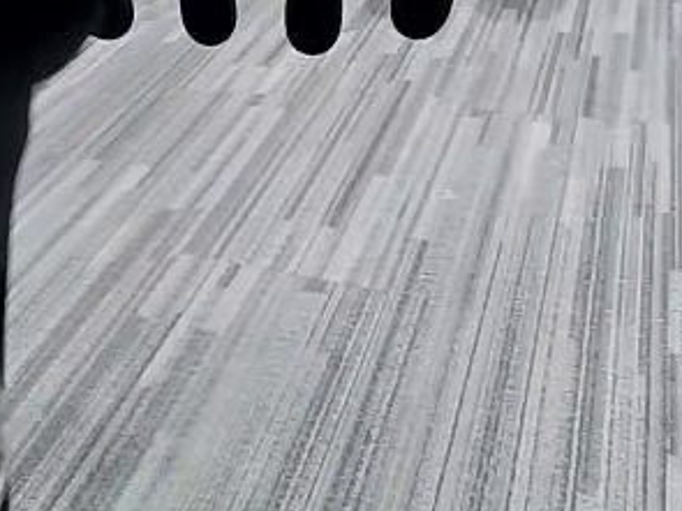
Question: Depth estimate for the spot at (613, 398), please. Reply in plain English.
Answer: 30.9 inches or so.

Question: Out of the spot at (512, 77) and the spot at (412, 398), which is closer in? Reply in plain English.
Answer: That's the spot at (412, 398).

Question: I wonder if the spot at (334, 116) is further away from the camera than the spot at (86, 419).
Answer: Yes.

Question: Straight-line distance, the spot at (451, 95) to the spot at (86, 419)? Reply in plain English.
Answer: My estimate is 31.4 inches.

